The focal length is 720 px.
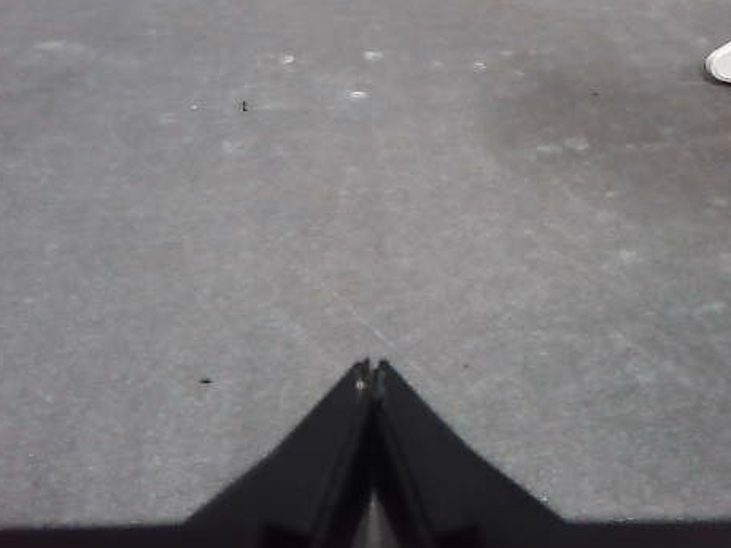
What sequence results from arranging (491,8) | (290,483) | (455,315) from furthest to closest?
(491,8)
(455,315)
(290,483)

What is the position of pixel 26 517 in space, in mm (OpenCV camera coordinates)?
(-107, 77, 235)

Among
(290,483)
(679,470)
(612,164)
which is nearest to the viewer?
(290,483)

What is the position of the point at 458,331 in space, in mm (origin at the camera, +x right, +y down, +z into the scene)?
(38, 24, 298)

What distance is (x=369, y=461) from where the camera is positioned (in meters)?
0.114

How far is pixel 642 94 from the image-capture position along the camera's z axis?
47.5 centimetres

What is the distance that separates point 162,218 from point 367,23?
309mm

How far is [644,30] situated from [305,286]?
15.88 inches

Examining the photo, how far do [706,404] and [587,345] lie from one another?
0.047 metres

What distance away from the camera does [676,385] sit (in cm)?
27.4

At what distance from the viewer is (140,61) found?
1.747ft

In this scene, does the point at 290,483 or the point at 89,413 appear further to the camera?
the point at 89,413

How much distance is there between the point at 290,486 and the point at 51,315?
0.255 metres

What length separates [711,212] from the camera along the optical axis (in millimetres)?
364

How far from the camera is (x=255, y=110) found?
1.519 ft

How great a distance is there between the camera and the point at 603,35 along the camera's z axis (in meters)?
0.560

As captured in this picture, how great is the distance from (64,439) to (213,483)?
5.9 cm

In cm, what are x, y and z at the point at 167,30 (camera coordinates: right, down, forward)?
(-16.1, -19.9, 58.3)

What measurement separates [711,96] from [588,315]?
0.253 meters

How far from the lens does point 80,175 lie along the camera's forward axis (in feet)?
1.315

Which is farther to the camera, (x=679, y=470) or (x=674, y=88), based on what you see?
(x=674, y=88)

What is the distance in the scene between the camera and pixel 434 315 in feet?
1.003

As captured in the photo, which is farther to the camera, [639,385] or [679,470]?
[639,385]
